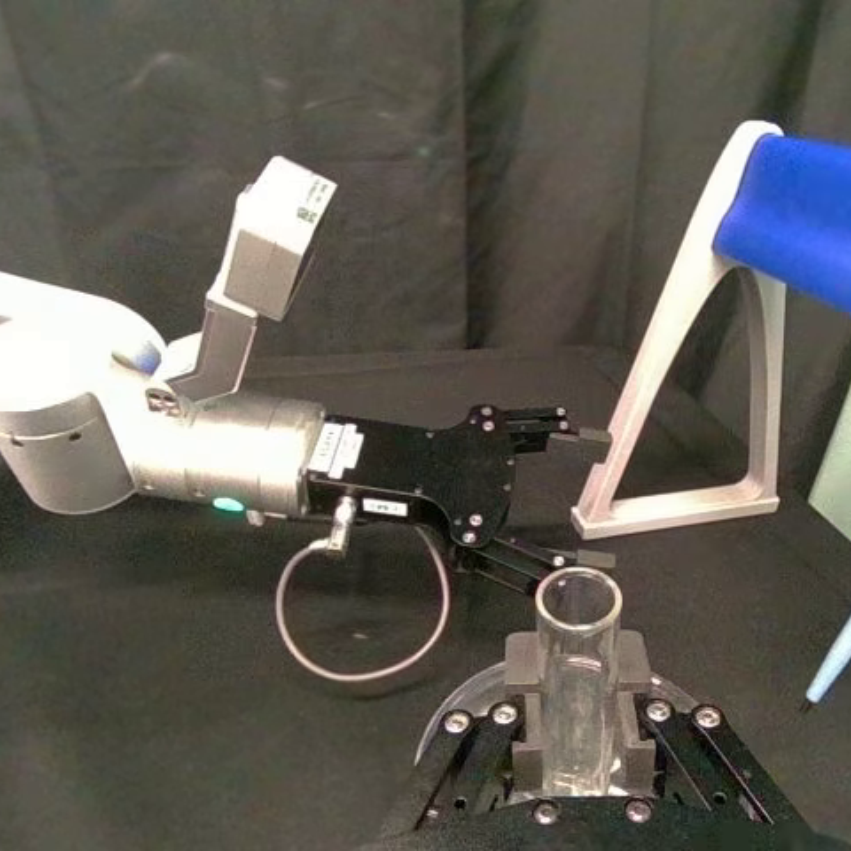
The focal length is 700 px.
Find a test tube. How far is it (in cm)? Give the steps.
Location: (577, 598)
Opposite edges: (541, 681), (616, 681)
Size in the image = 616 − 541 = 75 px
Real size ≈ 1.5 cm
Depth = focal length × real size / size in the image = 700 × 1.5 / 75 = 14.0 cm
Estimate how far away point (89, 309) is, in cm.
34.1
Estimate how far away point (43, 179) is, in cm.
62.4
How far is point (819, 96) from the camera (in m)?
0.729
